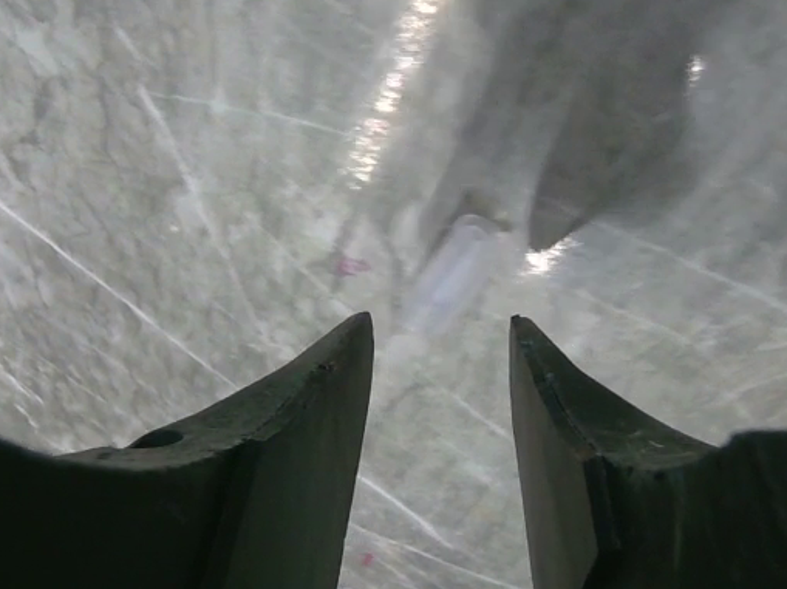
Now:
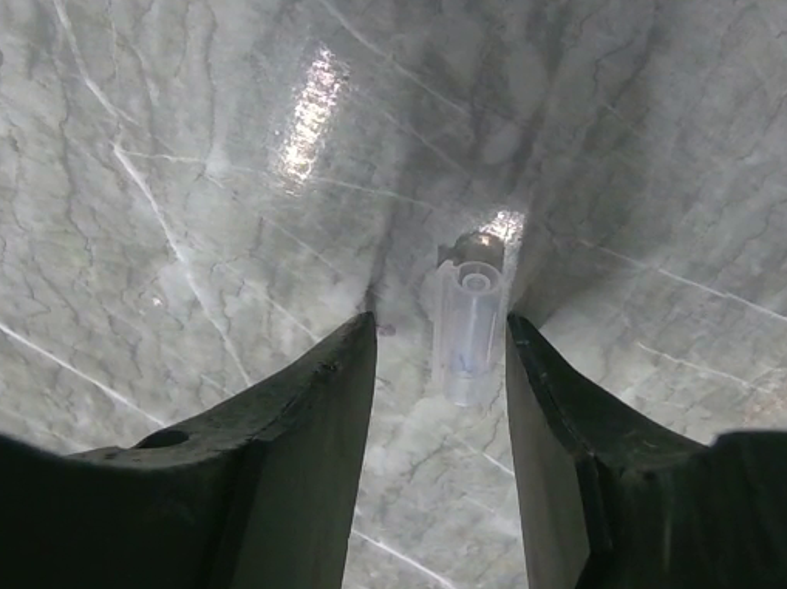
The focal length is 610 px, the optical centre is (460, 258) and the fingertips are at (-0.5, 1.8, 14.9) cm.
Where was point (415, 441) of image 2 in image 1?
[391, 376]
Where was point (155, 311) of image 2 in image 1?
[173, 237]
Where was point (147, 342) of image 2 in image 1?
[167, 266]
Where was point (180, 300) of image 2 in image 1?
[192, 228]
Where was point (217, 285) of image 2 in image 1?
[221, 215]
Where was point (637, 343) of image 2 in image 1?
[580, 291]
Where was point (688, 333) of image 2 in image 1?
[627, 283]
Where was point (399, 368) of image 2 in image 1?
[373, 303]
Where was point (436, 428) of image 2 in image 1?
[409, 365]
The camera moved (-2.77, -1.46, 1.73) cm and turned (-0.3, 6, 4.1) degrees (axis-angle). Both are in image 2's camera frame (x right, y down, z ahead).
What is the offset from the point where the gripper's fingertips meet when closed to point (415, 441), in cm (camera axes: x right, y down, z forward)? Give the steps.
In image 1: (391, 376)
Lens distortion: small
Corrected for the turn = (391, 376) rotated by (0.3, -6, -4.1) degrees = (334, 382)
Parallax in x = 334 - 415 = -81 px
Pixels from centre = 334 - 460 = -126 px
Depth = (focal length * move right - pixels from centre * move ahead) / parallax = (610 * (-2.77) - (-126) * 1.73) / (-81) = (-1689.7 - (-217.98)) / (-81) = -1471.72 / (-81) = 18.2 cm
Right of the camera = (x - centre x) * depth / focal length = (415 - 460) * 18.2 / 610 = -1.3 cm
Down from the camera = (y - centre y) * depth / focal length = (441 - 258) * 18.2 / 610 = 5.5 cm
Offset = (right, down, depth) - fingertips = (-1.3, 5.5, 18.2) - (-0.5, 1.8, 14.9) = (-0.8, 3.7, 3.3) cm
Between the fingers? no
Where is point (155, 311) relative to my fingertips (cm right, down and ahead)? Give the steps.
In image 1: (173, 237)
Lens distortion: small
Corrected for the turn = (173, 237) rotated by (0.3, -6, -4.1) degrees = (90, 257)
Parallax in x = 90 - 155 = -65 px
Pixels from centre = 90 - 460 = -370 px
Depth = (focal length * move right - pixels from centre * move ahead) / parallax = (610 * (-2.77) - (-370) * 1.73) / (-65) = (-1689.7 - (-640.1)) / (-65) = -1049.6 / (-65) = 16.1 cm
Right of the camera = (x - centre x) * depth / focal length = (155 - 460) * 16.1 / 610 = -8.1 cm
Down from the camera = (y - centre y) * depth / focal length = (311 - 258) * 16.1 / 610 = 1.4 cm
Offset = (right, down, depth) - fingertips = (-8.1, 1.4, 16.1) - (-0.5, 1.8, 14.9) = (-7.6, -0.4, 1.2) cm
Between the fingers? no
